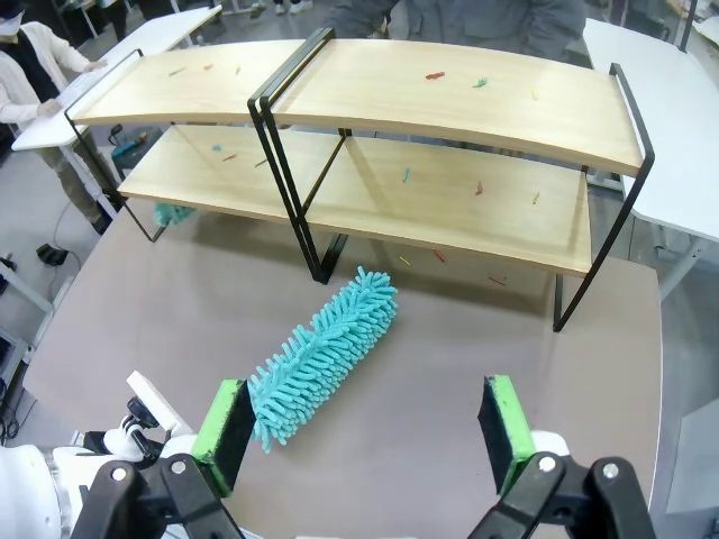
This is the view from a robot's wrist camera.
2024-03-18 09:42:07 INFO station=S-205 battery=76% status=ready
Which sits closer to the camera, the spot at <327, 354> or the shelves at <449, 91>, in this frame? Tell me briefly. The shelves are nearer.
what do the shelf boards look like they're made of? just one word wood
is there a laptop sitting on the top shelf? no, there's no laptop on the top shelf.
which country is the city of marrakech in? morocco
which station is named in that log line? the station in the log line is S-205.
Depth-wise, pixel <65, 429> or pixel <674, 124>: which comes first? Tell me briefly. Pixel <674, 124> is closest.
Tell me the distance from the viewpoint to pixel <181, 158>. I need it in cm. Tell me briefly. The camera is 69.5 centimetres from pixel <181, 158>.
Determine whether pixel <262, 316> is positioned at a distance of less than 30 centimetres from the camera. no
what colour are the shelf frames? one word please black
